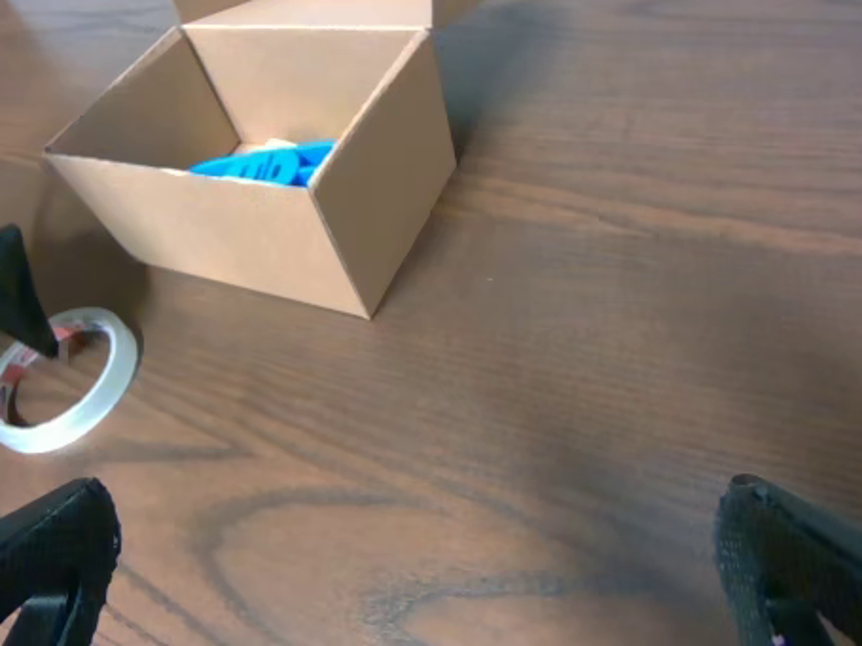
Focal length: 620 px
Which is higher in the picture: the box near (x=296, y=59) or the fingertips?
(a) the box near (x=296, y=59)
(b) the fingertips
(a)
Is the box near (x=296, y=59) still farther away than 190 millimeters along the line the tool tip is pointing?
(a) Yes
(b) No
(a)
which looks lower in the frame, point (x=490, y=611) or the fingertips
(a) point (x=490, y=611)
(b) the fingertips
(a)
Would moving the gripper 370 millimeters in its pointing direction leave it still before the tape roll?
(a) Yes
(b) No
(b)
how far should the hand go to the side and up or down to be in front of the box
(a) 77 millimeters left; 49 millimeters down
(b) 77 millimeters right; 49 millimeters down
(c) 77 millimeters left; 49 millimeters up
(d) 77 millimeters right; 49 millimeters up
(c)
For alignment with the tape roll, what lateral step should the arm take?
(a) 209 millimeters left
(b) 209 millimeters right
(a)
